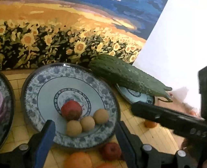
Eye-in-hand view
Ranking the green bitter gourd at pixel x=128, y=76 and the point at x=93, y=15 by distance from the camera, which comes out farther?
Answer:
green bitter gourd at pixel x=128, y=76
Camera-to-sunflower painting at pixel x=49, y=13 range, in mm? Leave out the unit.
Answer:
167
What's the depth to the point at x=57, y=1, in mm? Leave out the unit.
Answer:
160
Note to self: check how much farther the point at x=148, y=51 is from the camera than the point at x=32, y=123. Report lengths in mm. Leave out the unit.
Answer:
271
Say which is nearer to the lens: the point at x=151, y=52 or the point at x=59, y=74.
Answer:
point at x=59, y=74
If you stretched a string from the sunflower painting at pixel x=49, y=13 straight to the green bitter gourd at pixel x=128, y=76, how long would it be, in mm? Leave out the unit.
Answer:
201
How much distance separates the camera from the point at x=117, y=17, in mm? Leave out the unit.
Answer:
246
